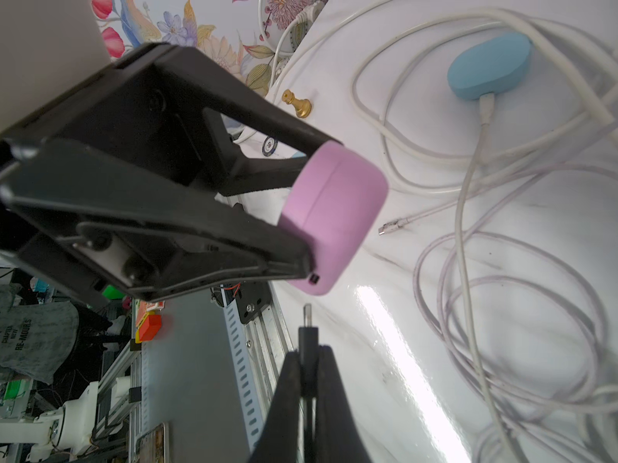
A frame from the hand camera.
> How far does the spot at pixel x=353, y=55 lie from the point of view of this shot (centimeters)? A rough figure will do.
approx. 37 cm
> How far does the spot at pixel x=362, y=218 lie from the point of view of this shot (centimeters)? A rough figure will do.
approx. 8 cm
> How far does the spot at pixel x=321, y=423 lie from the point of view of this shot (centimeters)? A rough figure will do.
approx. 7 cm
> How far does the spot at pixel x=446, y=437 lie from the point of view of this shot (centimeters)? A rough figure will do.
approx. 22 cm
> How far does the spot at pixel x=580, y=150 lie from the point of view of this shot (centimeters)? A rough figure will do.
approx. 19 cm
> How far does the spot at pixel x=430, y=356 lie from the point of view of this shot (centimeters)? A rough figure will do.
approx. 23 cm
